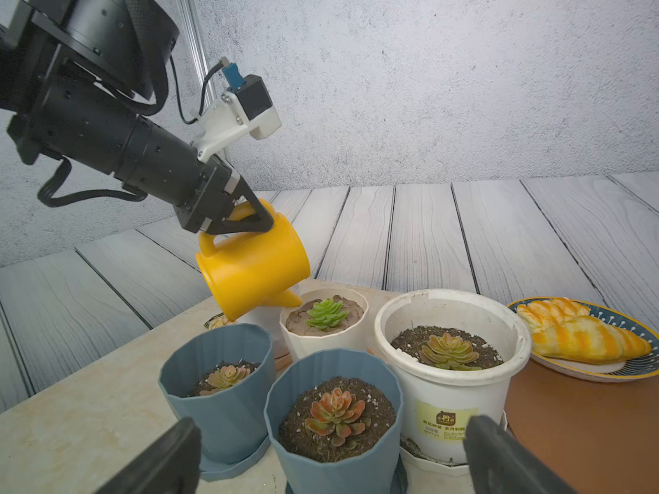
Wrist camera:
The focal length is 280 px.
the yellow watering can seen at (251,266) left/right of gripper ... left
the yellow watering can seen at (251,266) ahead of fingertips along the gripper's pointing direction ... 23.0 cm
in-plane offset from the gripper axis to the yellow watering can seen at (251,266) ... left 10.2 cm, down 6.3 cm
